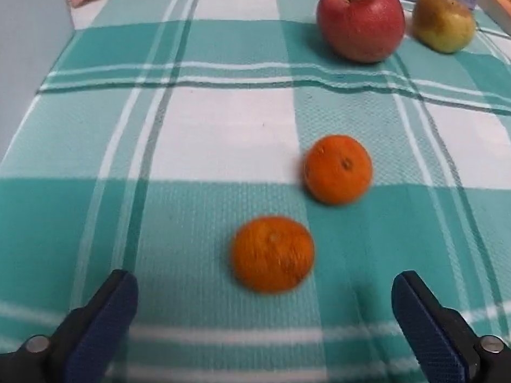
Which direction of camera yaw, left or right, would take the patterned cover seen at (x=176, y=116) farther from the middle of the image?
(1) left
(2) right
2
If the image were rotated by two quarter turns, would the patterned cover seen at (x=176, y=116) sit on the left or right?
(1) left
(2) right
2
